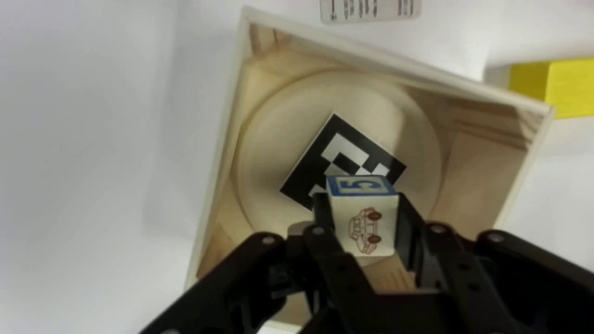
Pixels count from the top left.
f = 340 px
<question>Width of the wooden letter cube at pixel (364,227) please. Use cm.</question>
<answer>Close to 2.9 centimetres.</answer>
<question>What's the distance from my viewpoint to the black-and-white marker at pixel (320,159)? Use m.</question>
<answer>0.188 metres from the camera.</answer>
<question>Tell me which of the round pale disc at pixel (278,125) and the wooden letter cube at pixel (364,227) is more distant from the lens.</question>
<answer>Probably the round pale disc.</answer>
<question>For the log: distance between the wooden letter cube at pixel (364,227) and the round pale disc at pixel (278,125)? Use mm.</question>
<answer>72 millimetres or so.</answer>
